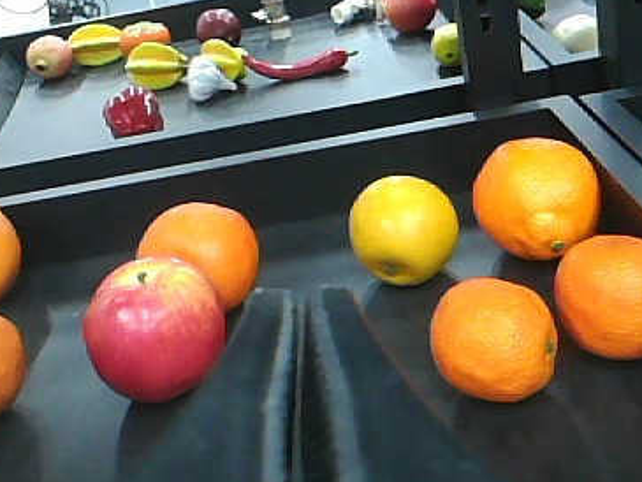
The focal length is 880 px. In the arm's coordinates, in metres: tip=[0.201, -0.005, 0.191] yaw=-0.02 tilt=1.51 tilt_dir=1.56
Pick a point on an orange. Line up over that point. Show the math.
Orange: at (493, 338)
Spot straight below the gripper: below the picture
Offset right in the picture: about 0.080 m
Offset up in the picture: about 0.322 m
Picture right, in the arm's axes = (cos(yaw), sin(yaw)) = (cos(-0.02), sin(-0.02)) = (1.000, -0.020)
Picture up, in the arm's axes = (-sin(yaw), cos(yaw)) = (0.020, 1.000)
Move = offset right * picture right + offset up * picture up = 0.080 * (1.000, -0.020) + 0.322 * (0.020, 1.000) = (0.086, 0.320) m
New position = tip + move = (0.201, -0.005) + (0.086, 0.320) = (0.287, 0.315) m
Length of the move = sqrt(0.086^2 + 0.320^2) = 0.331 m
Lined up before moving (within 0.02 m)? 0.331 >= 0.02, so no
